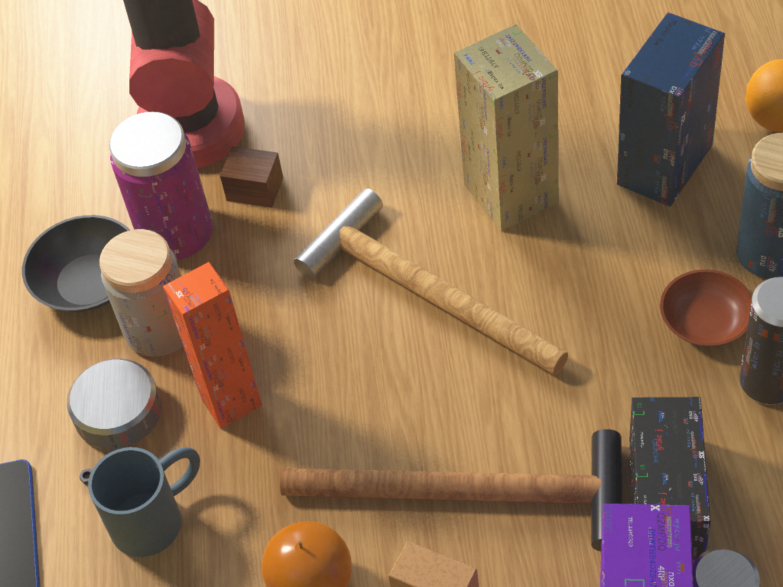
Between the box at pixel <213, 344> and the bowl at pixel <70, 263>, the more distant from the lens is the bowl.
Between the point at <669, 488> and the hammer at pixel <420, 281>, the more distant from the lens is the hammer at pixel <420, 281>.
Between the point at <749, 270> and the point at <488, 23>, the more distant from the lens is the point at <488, 23>.
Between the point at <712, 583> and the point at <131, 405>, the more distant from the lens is the point at <131, 405>.
